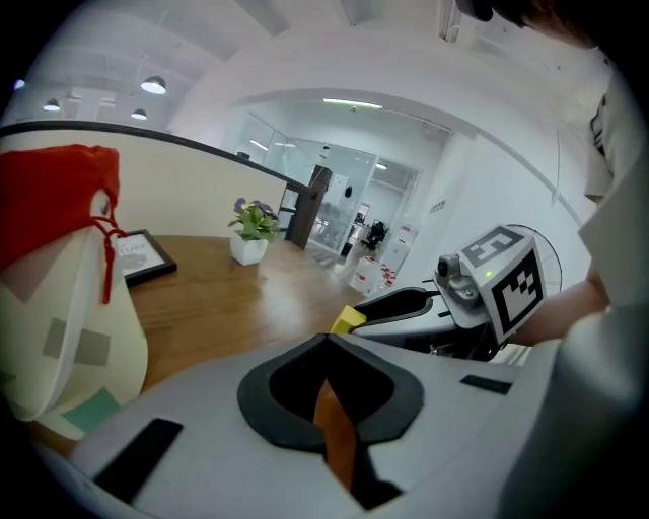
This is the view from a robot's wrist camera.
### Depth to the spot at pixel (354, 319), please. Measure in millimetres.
about 162 millimetres

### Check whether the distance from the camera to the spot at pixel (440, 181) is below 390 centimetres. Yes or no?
yes

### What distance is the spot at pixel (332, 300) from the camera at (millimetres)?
about 350 millimetres

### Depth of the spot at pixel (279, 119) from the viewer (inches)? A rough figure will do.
about 116 inches

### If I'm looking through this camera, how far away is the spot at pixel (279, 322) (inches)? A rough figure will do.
about 9 inches

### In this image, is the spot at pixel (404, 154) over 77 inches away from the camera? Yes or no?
yes

